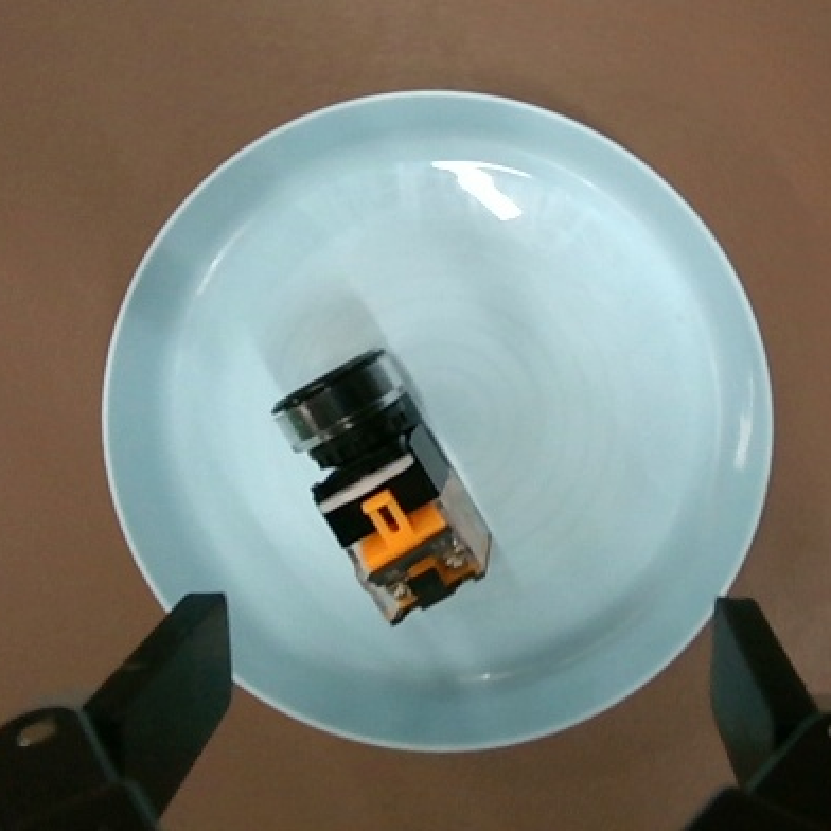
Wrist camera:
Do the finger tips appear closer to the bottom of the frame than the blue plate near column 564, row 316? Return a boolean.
True
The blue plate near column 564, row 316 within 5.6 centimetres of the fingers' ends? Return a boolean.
False
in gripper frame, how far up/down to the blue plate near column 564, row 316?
Up by 6.0 centimetres
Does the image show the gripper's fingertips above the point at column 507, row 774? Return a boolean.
True
